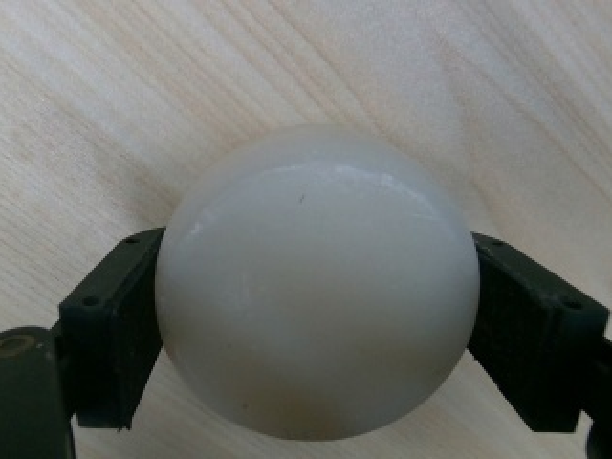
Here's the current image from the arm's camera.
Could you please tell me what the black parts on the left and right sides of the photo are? They appear to be the jaws of a gripper.
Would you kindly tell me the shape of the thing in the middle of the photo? Round, with a smooth outline.
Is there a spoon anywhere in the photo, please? No, there isn't.
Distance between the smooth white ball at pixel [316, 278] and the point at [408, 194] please 0.9 inches
